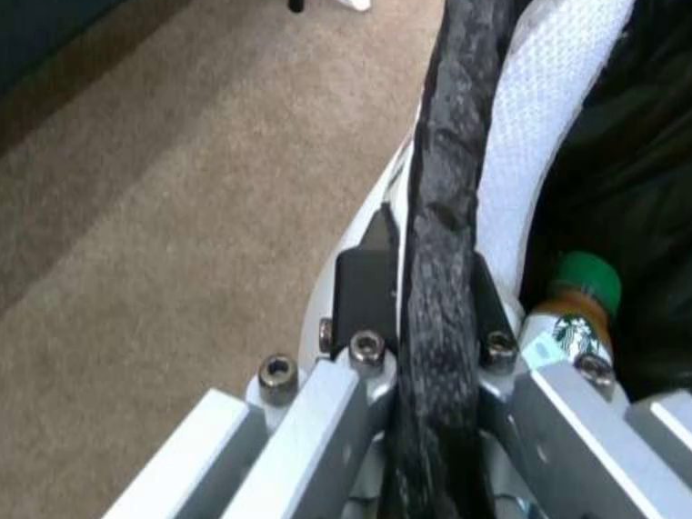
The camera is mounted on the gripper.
the spot at (x=344, y=105) distance from viewpoint (cm): 65.0
camera depth of the spot at (x=155, y=292) (cm): 48.5
the spot at (x=471, y=382) camera distance (cm): 9.4
distance from the spot at (x=195, y=94) to the spot at (x=471, y=382) (cm): 58.7
the spot at (x=313, y=211) minus the spot at (x=671, y=44) depth (cm): 36.8
the spot at (x=195, y=94) z distance from camera (cm): 60.0
the spot at (x=181, y=147) distance from lens (cm): 56.4
estimated 3D distance, the spot at (x=344, y=105) to the spot at (x=313, y=211) (cm): 15.3
